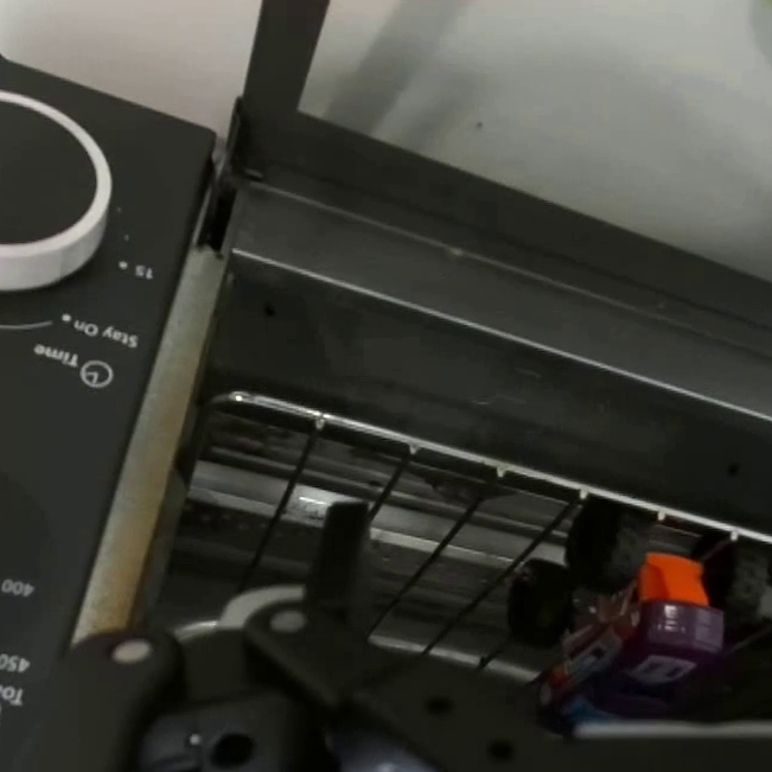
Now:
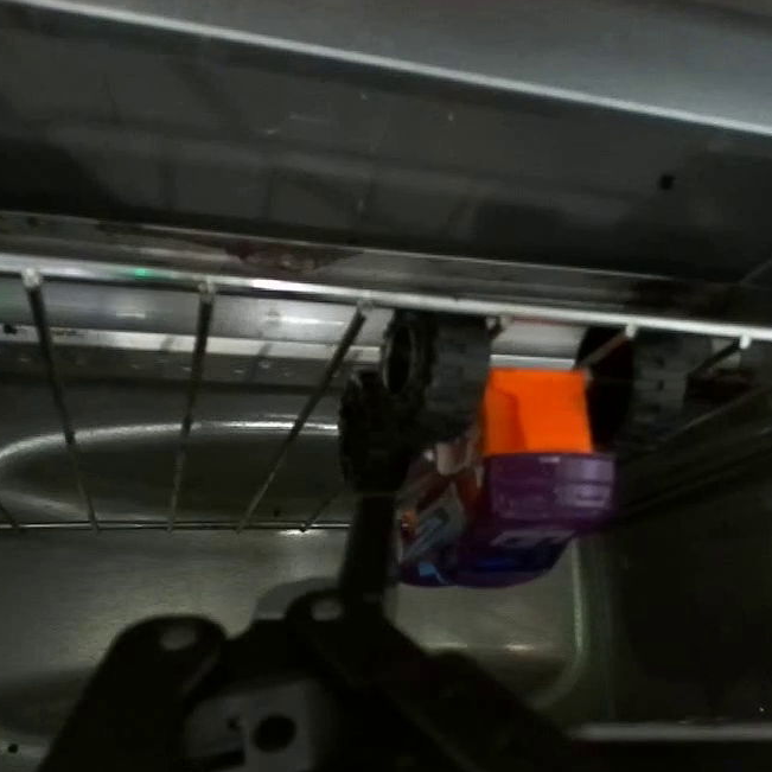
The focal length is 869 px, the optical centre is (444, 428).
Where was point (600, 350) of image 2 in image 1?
[709, 551]
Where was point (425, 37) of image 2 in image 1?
[618, 354]
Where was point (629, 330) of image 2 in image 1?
[733, 535]
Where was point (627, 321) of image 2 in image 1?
[732, 530]
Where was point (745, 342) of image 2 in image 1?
out of view
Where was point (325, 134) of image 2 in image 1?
[516, 409]
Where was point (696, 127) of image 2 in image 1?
[768, 424]
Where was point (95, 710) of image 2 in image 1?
on the gripper
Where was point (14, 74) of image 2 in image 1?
[346, 350]
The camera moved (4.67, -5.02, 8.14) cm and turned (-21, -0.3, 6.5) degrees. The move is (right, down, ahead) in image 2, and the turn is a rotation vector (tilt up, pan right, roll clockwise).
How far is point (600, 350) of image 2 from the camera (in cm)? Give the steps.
Same point in image 1: (709, 551)
Lens distortion: small
Without the rotation = (709, 551) rotated by (21, 0.3, -6.5) degrees = (714, 197)
Shift in y = 197 - 350 = -153 px
Pixels from centre = 197 - 428 = -231 px
Depth = (focal length · move down - pixels from centre · move ahead) / shift = (869 · (-5.02) - (-231) · 8.14) / (-153) = (-4362.38 - (-1880.34)) / (-153) = -2482.04 / (-153) = 16.2 cm
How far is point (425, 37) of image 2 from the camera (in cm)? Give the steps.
Same point in image 1: (618, 354)
Lens distortion: small
Without the rotation = (618, 354) rotated by (21, 0.3, -6.5) degrees = (612, -16)
Shift in x = 612 - 425 = 187 px
Pixels from centre = 612 - 444 = 168 px
Depth = (focal length · move right - pixels from centre · move ahead) / shift = (869 · 4.67 - 168 · 8.14) / 187 = (4058.23 - 1367.52) / 187 = 2690.71 / 187 = 14.4 cm
